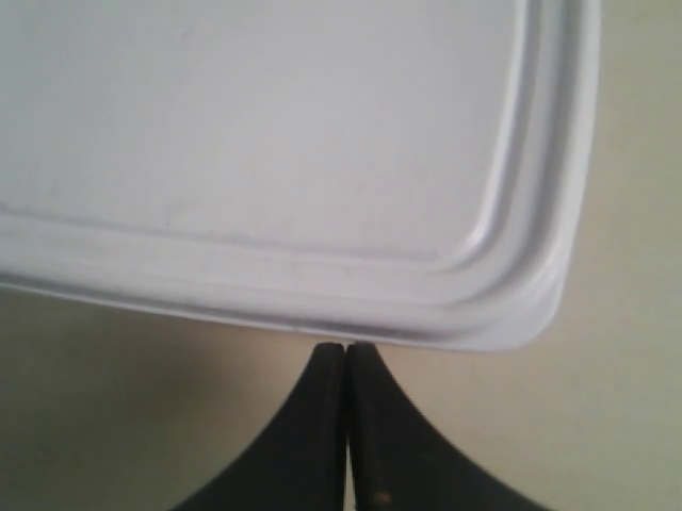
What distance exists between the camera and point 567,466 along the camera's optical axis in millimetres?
135

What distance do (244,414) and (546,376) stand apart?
0.283 feet

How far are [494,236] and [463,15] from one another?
0.079 m

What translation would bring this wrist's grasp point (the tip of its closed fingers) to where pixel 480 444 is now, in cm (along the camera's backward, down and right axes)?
(-2.0, 2.2, 3.6)

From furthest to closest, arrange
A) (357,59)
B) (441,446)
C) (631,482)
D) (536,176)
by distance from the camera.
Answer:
(357,59) > (536,176) > (631,482) > (441,446)

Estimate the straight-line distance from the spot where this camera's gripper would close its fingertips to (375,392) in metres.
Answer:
0.029

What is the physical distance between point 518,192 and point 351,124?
5.6 cm

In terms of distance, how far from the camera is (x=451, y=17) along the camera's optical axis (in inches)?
7.00

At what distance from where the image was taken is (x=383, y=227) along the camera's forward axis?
156mm

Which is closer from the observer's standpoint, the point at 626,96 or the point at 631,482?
the point at 631,482

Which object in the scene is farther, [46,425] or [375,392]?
[46,425]

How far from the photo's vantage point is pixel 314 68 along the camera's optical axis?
17.9 cm

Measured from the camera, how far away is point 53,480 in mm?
161

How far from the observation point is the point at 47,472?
0.533ft

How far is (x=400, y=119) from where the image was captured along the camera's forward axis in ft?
0.550

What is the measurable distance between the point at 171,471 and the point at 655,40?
19.7 centimetres

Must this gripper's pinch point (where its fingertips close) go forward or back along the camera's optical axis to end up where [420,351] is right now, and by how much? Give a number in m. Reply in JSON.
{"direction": "forward", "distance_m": 0.031}

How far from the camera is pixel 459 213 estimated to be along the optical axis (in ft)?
0.504

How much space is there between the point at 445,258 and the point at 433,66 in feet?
0.216

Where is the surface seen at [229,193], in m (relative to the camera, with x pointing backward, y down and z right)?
(-0.170, -0.014, -0.035)

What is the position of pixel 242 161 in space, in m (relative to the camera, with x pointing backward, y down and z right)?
(-0.173, -0.024, -0.032)

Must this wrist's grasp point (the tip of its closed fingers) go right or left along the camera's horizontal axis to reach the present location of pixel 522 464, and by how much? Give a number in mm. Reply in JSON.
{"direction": "right", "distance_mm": 46}

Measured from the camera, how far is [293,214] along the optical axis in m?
0.163

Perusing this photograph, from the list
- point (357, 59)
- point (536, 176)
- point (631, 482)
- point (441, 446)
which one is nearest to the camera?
point (441, 446)

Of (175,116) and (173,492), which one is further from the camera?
(175,116)

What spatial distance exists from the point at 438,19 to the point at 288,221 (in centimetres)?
8.6

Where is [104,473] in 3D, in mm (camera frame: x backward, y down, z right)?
(-159, 71, -70)
